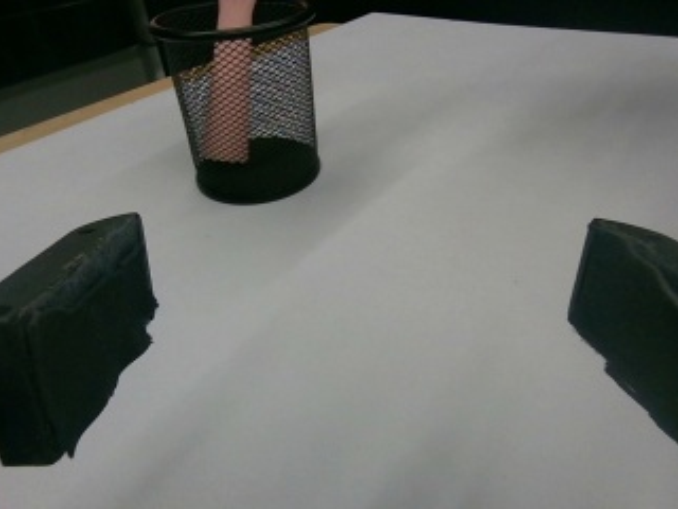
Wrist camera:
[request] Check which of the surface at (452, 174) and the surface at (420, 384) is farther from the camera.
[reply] surface at (452, 174)
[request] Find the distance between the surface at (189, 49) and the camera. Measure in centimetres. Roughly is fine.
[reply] 23
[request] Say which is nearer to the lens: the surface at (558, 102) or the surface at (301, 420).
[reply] surface at (301, 420)
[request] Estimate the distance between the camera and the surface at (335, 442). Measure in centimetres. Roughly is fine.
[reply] 16
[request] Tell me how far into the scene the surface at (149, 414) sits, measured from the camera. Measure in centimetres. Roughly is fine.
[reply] 17
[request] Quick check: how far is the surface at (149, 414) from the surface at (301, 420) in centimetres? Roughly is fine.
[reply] 6
